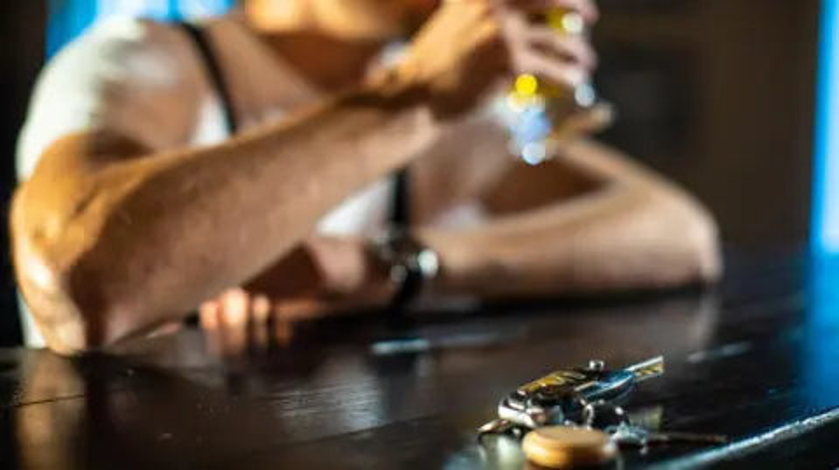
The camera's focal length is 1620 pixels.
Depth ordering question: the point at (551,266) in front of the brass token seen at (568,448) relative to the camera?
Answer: Nope.
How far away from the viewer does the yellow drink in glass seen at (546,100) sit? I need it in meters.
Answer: Approx. 1.161 meters.
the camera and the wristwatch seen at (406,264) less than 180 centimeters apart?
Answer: Yep.
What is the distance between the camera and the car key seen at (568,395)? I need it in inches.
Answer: Approx. 30.2 inches.
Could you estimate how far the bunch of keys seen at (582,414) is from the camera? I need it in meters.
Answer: Approx. 0.775 meters.
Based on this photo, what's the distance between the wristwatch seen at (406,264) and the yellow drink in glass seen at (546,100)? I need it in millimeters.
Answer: Approx. 155 millimeters.
